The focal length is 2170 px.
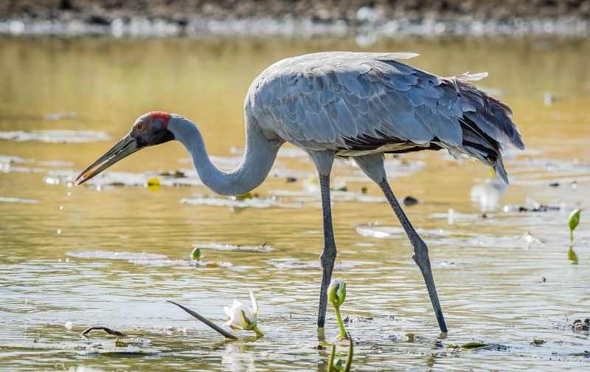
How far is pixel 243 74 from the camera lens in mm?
54562

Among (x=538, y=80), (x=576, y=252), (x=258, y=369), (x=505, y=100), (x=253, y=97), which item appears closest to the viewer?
(x=258, y=369)

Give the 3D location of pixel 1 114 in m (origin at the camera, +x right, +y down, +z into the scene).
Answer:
(-5.25, -1.28, 38.66)

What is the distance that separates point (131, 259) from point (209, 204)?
548 centimetres

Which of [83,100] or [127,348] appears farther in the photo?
[83,100]

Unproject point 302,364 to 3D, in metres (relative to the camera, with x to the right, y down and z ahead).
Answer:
(0.05, 1.16, 14.15)

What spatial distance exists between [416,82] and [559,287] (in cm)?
269

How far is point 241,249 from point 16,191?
551cm

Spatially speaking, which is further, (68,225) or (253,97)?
(68,225)

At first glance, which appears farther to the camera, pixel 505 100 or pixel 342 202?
pixel 505 100

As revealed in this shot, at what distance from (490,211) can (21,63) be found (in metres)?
34.9

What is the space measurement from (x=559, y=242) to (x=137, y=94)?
2629 cm

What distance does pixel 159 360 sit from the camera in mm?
14039

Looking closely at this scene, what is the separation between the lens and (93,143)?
32.3 meters

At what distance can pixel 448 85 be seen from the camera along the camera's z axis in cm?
1609

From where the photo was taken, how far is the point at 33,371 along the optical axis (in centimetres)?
1341

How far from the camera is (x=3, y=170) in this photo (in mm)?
27422

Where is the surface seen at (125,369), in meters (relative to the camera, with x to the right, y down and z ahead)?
(-1.07, 1.16, 13.66)

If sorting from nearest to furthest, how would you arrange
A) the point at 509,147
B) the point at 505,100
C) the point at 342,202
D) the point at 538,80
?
1. the point at 342,202
2. the point at 509,147
3. the point at 505,100
4. the point at 538,80

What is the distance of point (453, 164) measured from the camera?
30.2 metres

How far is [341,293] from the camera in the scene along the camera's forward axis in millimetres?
14211

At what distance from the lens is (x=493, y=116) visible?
51.6ft

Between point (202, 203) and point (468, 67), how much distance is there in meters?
32.8
